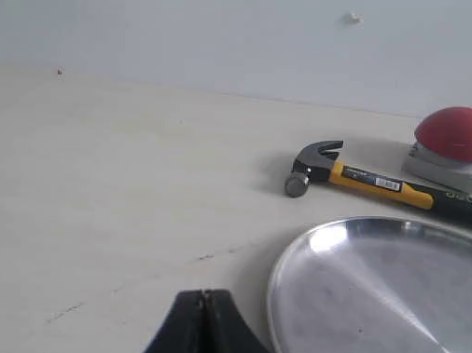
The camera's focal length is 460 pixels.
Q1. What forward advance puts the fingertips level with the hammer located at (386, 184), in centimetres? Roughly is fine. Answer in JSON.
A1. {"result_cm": 36}

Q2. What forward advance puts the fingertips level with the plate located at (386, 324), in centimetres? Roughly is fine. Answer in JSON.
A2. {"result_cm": 19}

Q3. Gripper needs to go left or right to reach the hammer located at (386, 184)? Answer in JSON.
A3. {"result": "right"}

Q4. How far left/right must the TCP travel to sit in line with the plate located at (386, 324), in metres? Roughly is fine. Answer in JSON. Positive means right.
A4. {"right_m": 0.14}

